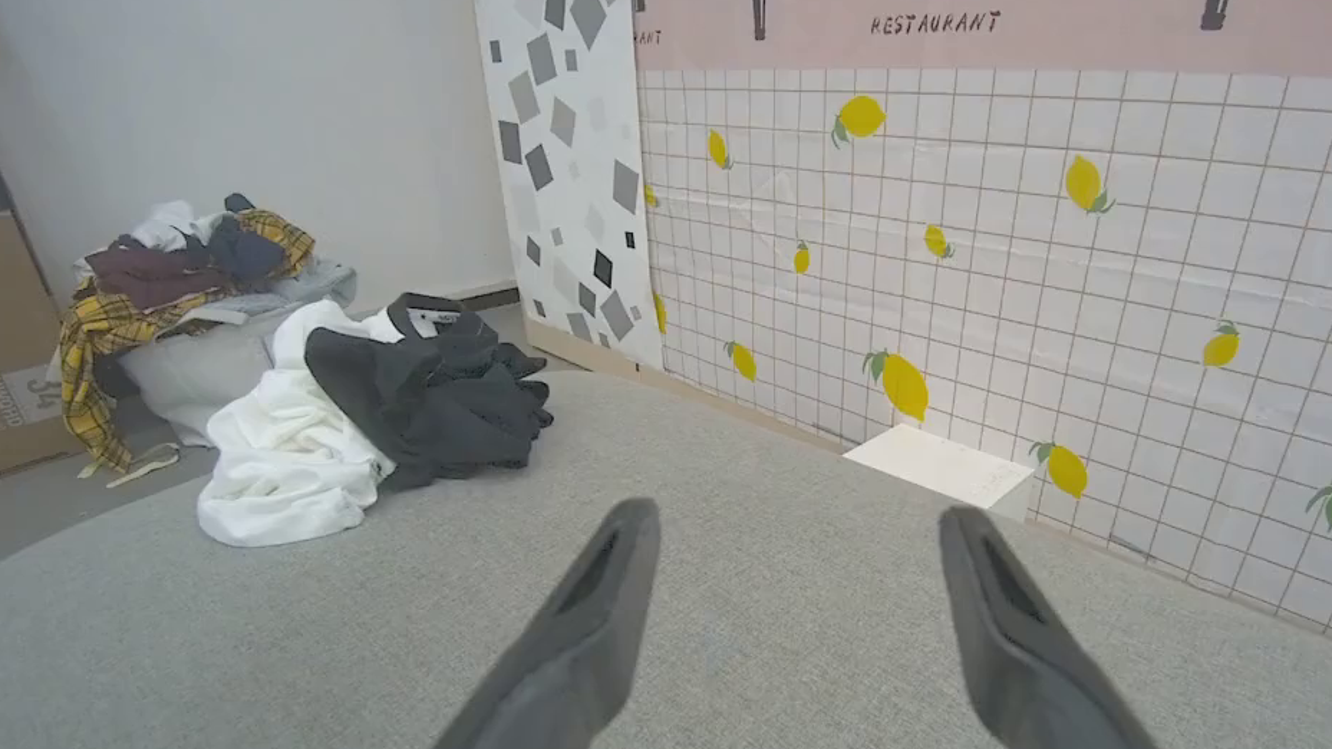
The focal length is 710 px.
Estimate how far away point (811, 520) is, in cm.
42.1
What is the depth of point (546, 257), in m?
1.52
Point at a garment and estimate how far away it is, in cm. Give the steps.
Position in the image: (329, 431)
Edges: (294, 541), (299, 309)
Span in the image = √((299 − 294)² + (541 − 309)²) = 232 px
True span ≈ 15.1 cm
Distance = focal length × true span / span in the image = 710 × 15.1 / 232 = 46.2 cm
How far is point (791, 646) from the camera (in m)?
0.32
